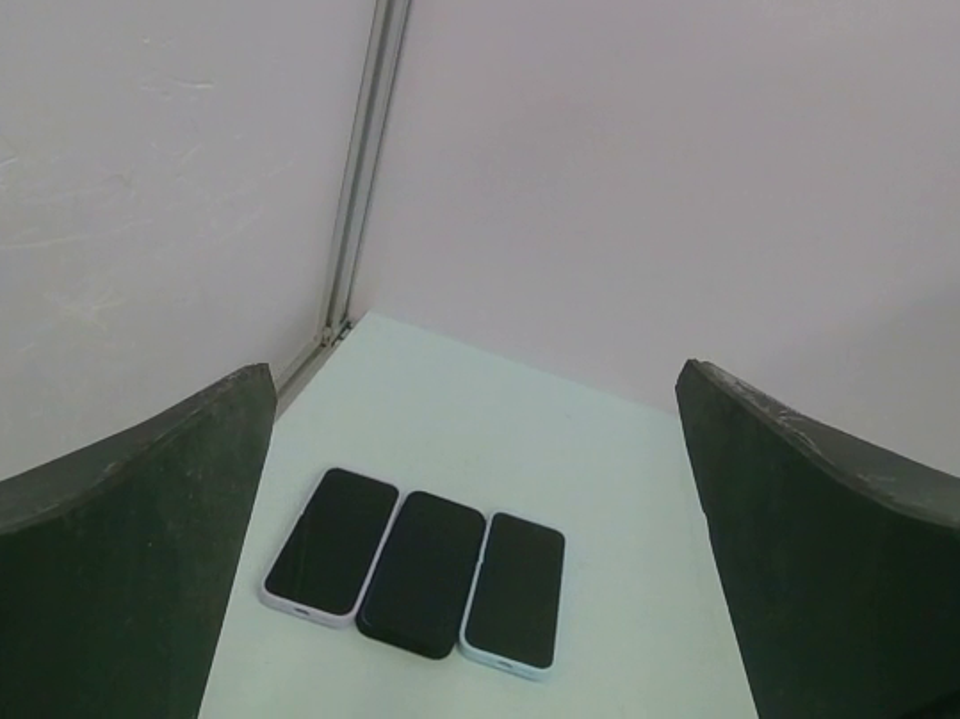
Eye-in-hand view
Can you tell me the distance from the gripper's fingers to the phone at (319, 575)?
a) 448 mm
b) 774 mm
a)
